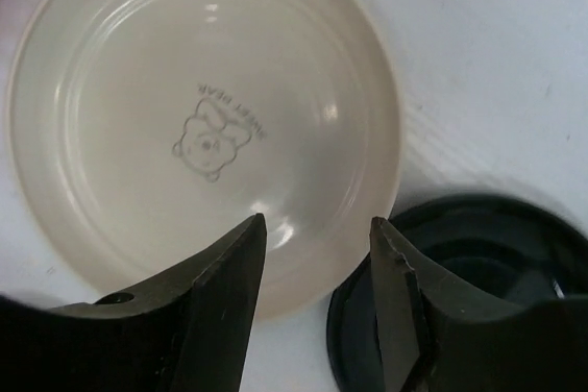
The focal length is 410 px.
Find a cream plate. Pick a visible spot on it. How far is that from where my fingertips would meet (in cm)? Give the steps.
Where the fingertips would meet: pixel (316, 225), depth ≈ 14.9 cm
Cream plate: pixel (202, 84), depth ≈ 21.8 cm
Forward = object depth - fingertip depth = 21.8 - 14.9 = 6.9 cm
Right of the fingertips ≈ -6.4 cm
Down from the fingertips ≈ -6.8 cm
Straight-line distance = √(forward² + right² + down²) = √(6.9² + (-6.4)² + (-6.8)²) = 11.6 cm
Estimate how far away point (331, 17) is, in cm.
20.9
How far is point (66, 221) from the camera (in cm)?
23.3
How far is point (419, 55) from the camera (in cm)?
20.8
